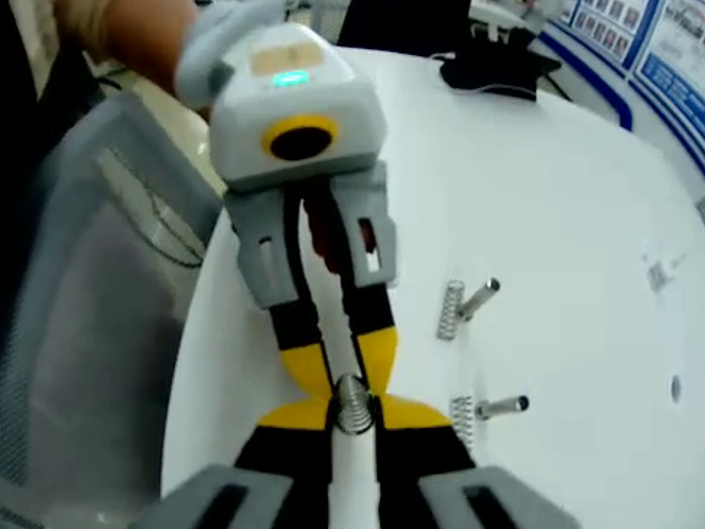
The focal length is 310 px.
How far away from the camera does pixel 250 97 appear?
84 millimetres

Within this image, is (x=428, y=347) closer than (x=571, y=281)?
Yes

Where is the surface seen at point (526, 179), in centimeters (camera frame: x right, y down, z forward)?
(23.7, -11.3, 35.5)

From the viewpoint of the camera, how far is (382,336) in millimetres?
145

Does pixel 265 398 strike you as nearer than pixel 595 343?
Yes

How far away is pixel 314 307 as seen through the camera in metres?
0.153

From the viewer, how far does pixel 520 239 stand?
0.987 feet

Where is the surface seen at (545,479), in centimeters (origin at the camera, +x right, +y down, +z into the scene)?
(16.6, 18.9, 17.5)

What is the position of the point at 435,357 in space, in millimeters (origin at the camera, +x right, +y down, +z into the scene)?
(67, 75, 232)

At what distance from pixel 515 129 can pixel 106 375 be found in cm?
61.5

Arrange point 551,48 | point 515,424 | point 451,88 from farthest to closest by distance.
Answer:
point 551,48 → point 451,88 → point 515,424

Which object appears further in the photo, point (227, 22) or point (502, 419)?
point (502, 419)

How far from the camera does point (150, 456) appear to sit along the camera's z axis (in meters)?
0.192

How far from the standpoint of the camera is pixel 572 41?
1.892 meters

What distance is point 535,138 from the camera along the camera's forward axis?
0.419 metres

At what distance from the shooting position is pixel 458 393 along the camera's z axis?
0.713 feet

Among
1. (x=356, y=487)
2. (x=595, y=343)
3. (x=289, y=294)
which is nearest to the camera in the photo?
(x=289, y=294)

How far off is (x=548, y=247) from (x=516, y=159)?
0.154 metres

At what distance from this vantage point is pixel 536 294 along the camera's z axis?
10.53 inches

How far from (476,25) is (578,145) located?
65.63 inches

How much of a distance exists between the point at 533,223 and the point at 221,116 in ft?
1.137

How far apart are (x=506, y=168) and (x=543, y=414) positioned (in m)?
0.308

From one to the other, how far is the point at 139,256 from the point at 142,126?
0.120m
